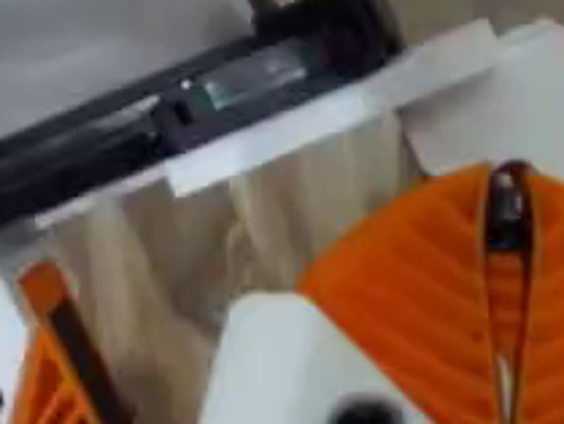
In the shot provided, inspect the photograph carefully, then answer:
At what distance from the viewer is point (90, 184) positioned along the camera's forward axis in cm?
21.9

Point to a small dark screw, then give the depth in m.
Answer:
(505, 206), 0.179 m

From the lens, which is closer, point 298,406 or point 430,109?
point 298,406

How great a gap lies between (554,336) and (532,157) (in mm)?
59

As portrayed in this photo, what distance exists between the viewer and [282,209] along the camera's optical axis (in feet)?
1.329

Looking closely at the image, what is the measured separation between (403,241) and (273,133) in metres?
0.041

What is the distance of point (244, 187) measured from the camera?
1.334 feet

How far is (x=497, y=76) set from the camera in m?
0.205

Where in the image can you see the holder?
[481, 87]

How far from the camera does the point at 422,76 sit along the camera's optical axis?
0.636 ft

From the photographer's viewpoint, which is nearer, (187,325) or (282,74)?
(282,74)

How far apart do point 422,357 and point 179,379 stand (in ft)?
0.936

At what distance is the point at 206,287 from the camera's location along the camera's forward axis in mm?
419

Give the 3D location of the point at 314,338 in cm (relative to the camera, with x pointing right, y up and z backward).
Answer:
(0.5, -2.0, -15.6)

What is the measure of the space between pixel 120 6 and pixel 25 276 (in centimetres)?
8.5

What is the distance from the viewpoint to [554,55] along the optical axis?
0.202 m

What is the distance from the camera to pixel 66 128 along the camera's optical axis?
0.677ft

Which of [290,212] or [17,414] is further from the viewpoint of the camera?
[290,212]

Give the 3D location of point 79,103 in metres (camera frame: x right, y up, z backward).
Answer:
(-0.038, 0.021, -0.202)
